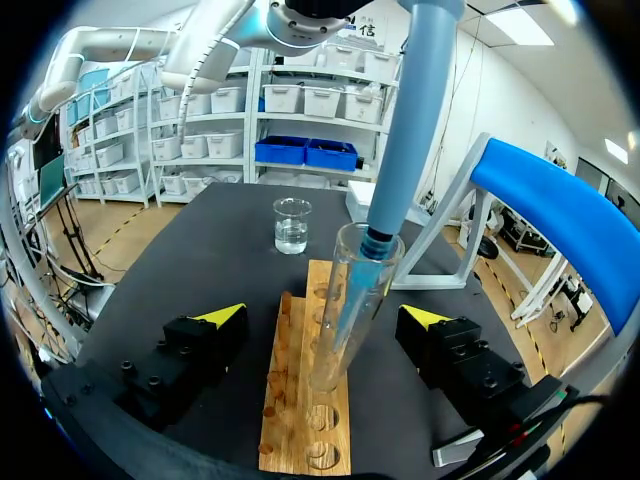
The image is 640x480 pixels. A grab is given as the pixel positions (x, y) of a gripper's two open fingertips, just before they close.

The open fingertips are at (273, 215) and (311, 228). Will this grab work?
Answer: Yes

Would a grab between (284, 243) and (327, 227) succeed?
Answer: No

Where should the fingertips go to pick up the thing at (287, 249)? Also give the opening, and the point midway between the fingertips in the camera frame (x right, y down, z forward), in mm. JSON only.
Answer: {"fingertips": [[267, 220], [316, 222]], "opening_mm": 86, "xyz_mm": [-57, -21, 367]}

